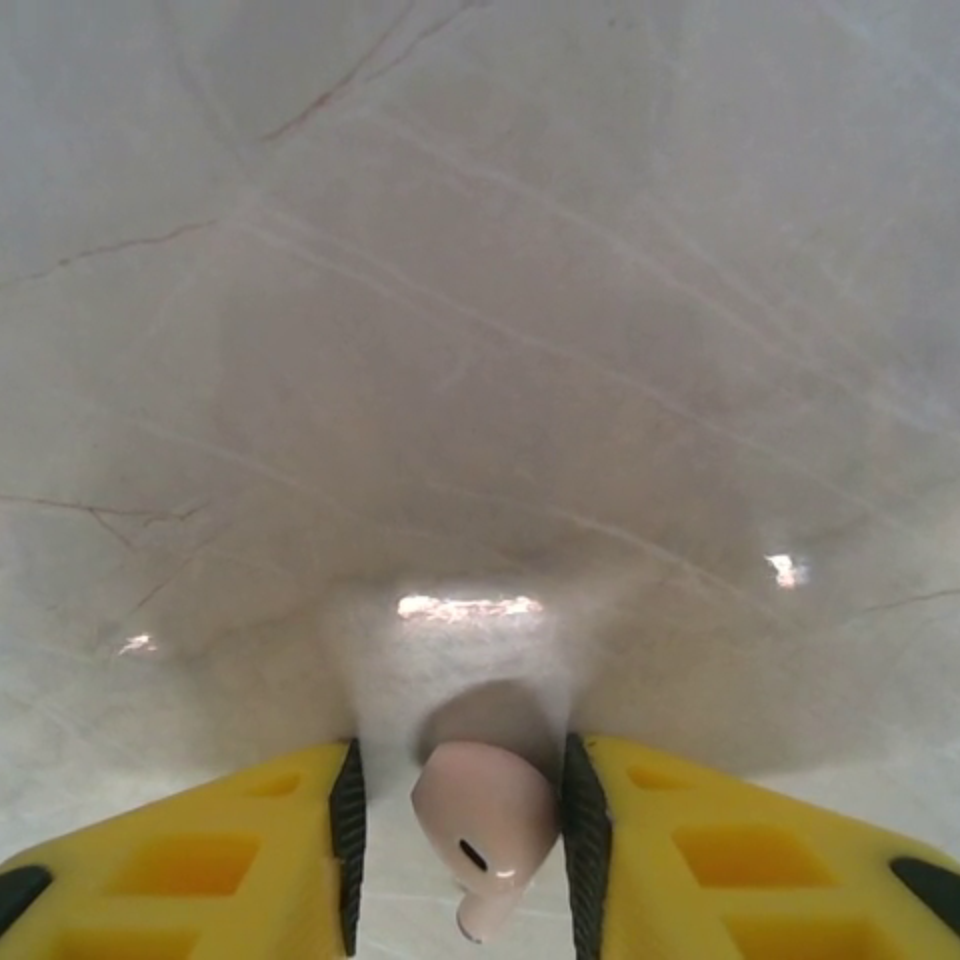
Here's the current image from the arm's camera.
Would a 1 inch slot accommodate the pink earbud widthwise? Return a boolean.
true
